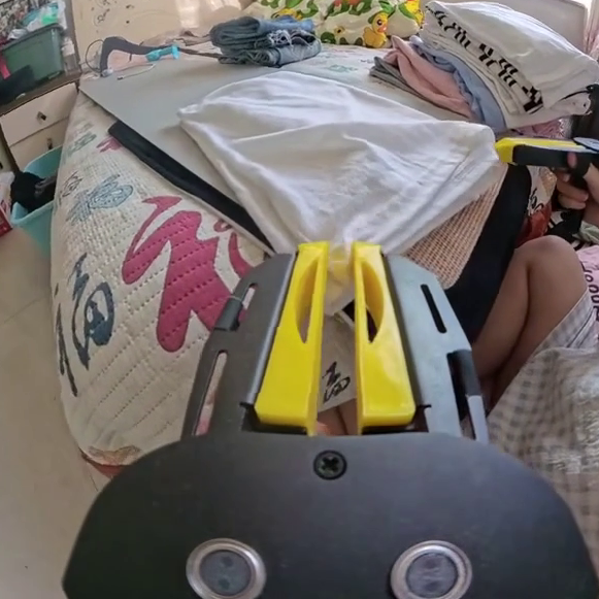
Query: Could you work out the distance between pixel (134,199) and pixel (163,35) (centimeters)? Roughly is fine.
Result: 215 centimeters
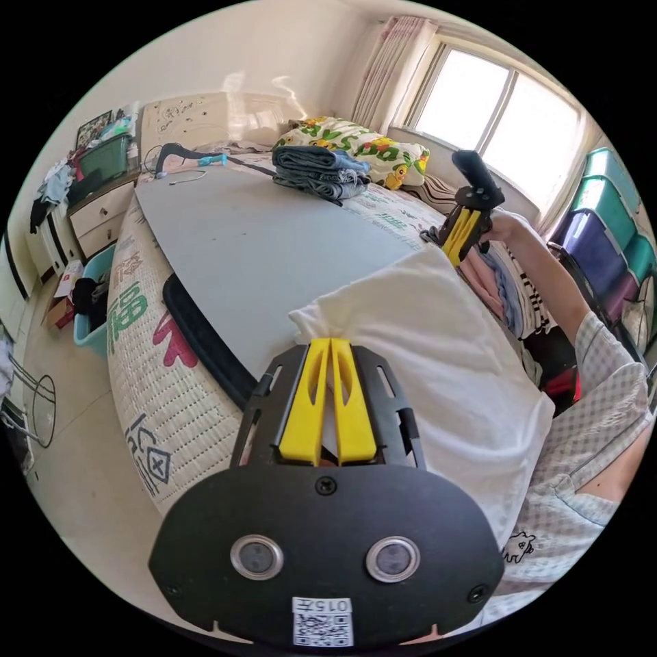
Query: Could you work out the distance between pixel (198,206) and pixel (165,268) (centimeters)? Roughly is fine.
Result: 29 centimeters
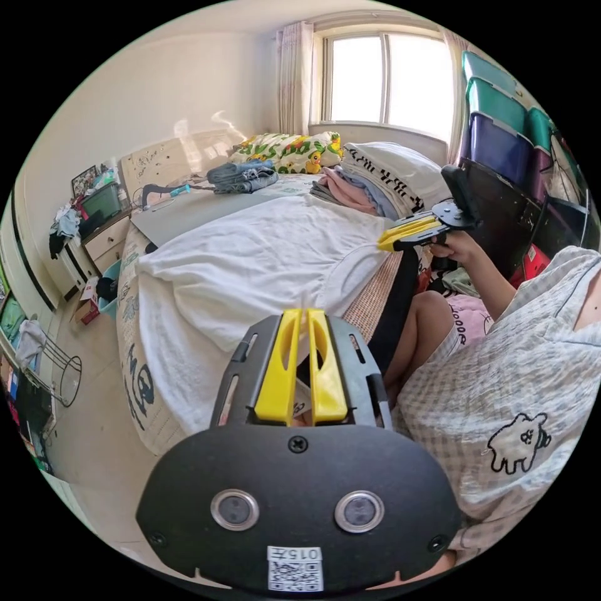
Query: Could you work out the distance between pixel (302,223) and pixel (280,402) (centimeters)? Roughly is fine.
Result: 44 centimeters
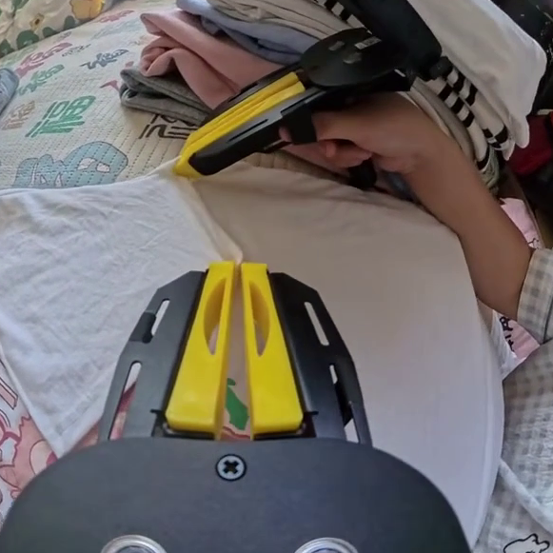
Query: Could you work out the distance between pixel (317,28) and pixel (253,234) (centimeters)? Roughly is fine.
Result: 24 centimeters
